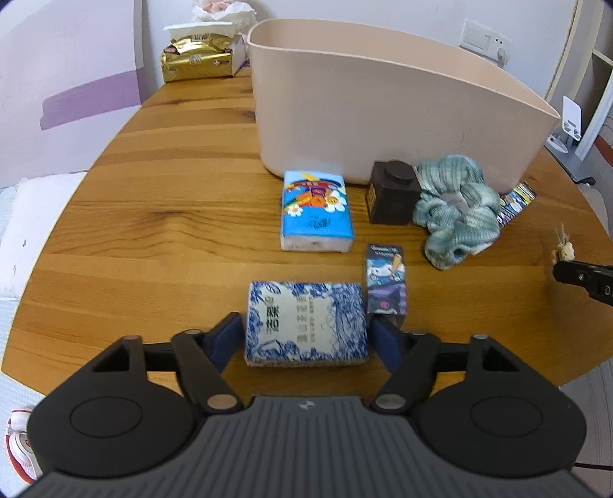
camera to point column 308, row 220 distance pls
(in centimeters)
about 18.8 centimetres

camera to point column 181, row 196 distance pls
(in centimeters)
about 22.6 centimetres

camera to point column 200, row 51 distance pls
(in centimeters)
about 37.2 centimetres

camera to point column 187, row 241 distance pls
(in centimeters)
about 19.8 centimetres

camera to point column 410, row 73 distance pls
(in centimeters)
about 14.4 centimetres

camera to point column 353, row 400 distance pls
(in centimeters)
about 6.1 centimetres

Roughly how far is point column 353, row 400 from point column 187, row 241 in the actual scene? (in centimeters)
about 17.5 centimetres

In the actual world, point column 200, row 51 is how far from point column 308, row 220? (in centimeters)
about 40.8 centimetres

